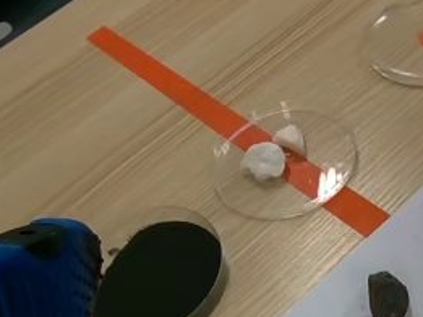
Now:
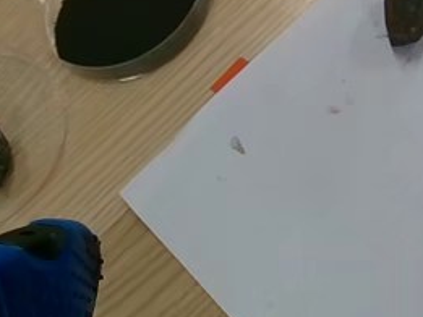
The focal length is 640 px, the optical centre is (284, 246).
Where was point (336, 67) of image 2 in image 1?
out of view
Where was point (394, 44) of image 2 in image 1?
out of view
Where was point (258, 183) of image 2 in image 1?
out of view
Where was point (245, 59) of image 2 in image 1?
out of view
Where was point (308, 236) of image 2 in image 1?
out of view
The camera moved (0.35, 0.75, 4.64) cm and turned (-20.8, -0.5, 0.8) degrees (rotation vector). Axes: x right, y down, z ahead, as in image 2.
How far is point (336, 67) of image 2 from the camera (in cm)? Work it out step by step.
Match in image 1: out of view, so can't triangulate
Estimated depth: about 27.0 cm
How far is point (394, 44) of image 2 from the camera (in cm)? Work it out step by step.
Match in image 1: out of view, so can't triangulate
Estimated depth: about 26.2 cm
